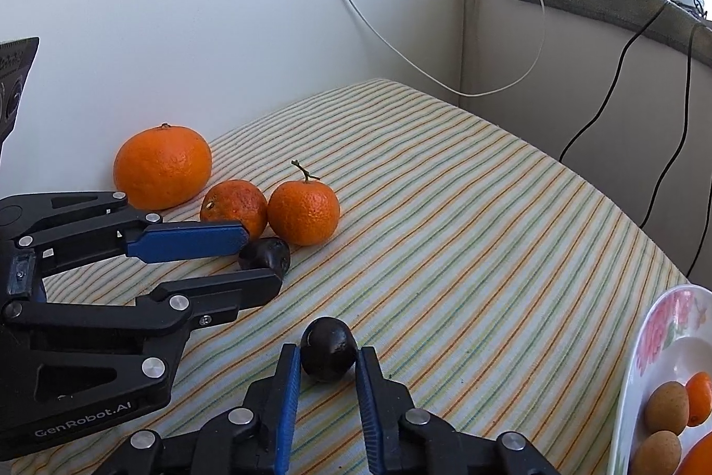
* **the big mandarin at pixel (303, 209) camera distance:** 15.0 cm
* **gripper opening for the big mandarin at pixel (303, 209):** 3.7 cm
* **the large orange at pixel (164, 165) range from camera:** 17.6 cm
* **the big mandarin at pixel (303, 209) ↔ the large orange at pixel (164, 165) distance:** 10.1 cm
